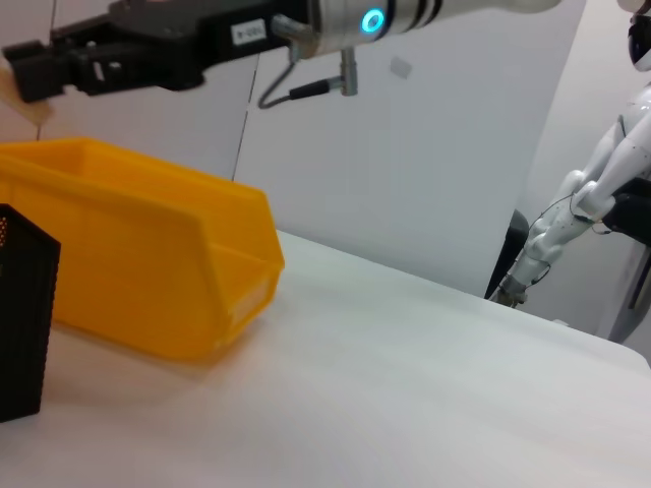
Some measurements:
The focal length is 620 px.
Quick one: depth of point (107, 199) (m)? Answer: 0.437 m.
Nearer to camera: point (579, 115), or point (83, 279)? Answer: Point (83, 279).
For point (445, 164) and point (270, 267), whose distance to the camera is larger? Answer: Point (445, 164).
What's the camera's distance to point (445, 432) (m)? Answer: 0.472 m.
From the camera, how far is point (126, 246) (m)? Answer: 0.444 m.
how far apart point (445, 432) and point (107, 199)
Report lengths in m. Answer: 0.301 m.
